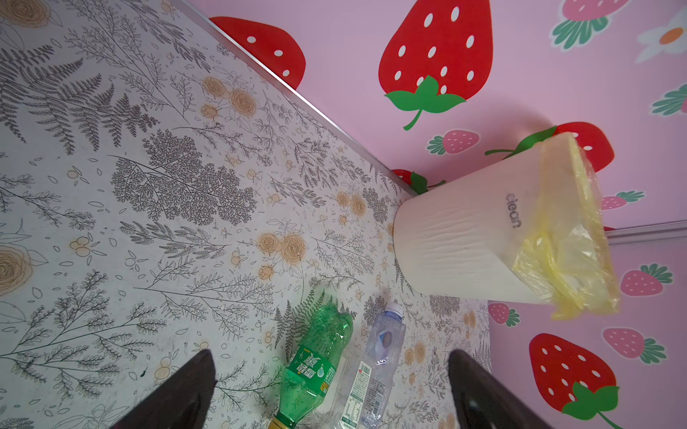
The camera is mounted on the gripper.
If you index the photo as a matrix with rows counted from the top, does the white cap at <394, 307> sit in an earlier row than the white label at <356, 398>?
Yes
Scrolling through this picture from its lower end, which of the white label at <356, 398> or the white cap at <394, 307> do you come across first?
The white label
